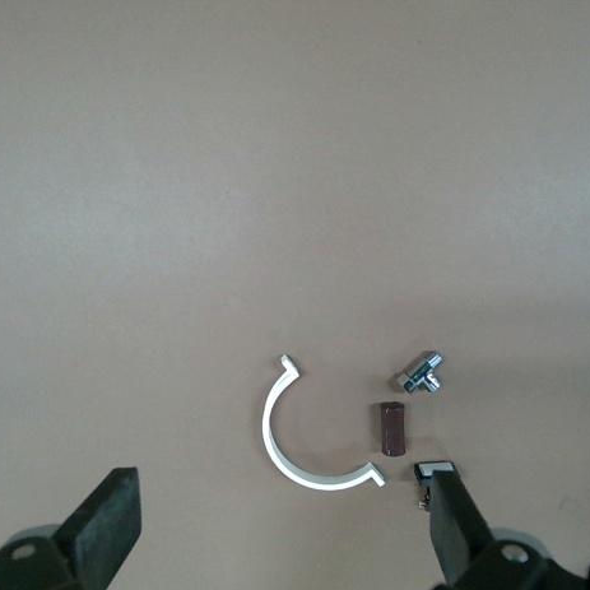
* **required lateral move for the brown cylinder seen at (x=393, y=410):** right
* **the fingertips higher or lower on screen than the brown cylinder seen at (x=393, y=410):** lower
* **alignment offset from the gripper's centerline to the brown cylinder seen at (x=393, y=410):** right by 102 mm / down by 95 mm
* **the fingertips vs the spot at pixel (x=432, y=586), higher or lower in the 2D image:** higher
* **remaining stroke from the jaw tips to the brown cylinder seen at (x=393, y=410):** 424 mm
